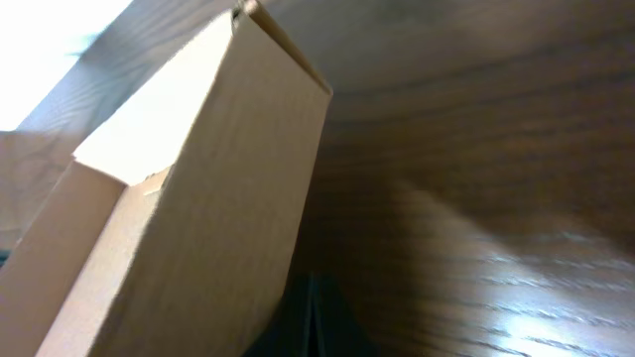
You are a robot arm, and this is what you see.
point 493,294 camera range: 109 mm
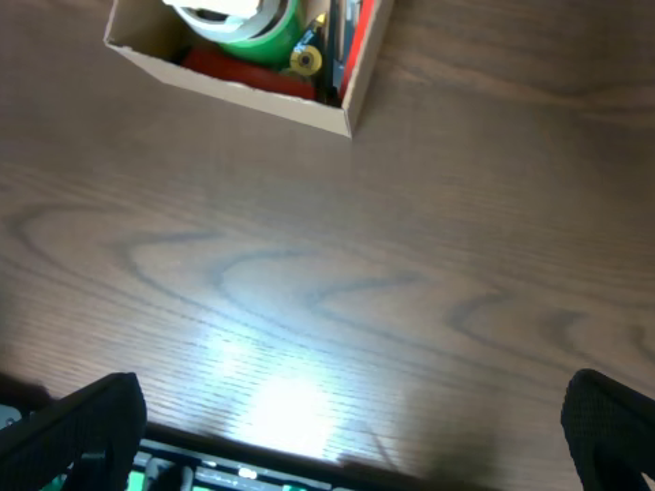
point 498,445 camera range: 416 mm
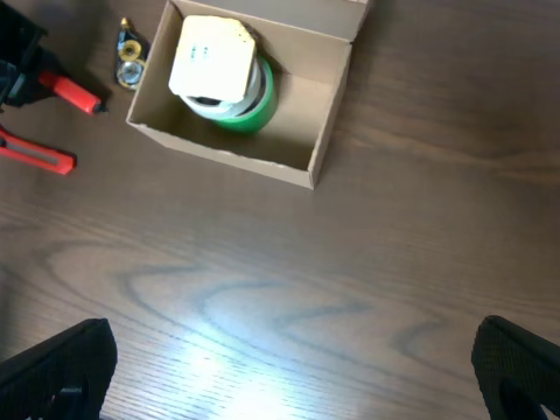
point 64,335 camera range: 83 mm
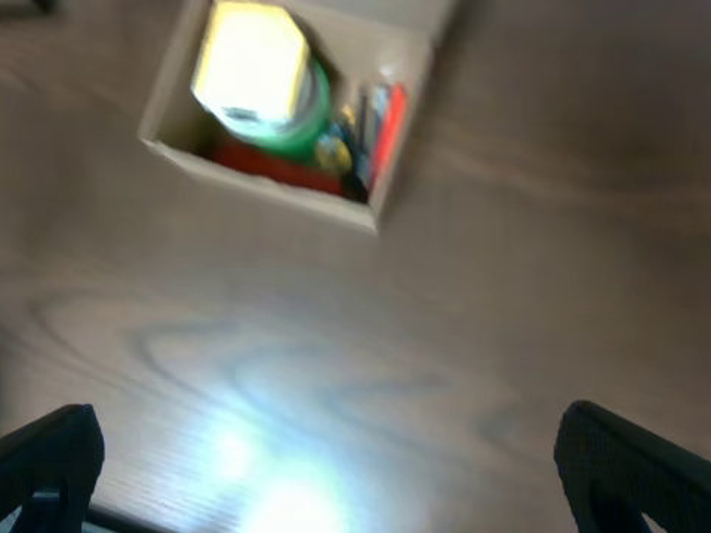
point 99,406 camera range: 446 mm
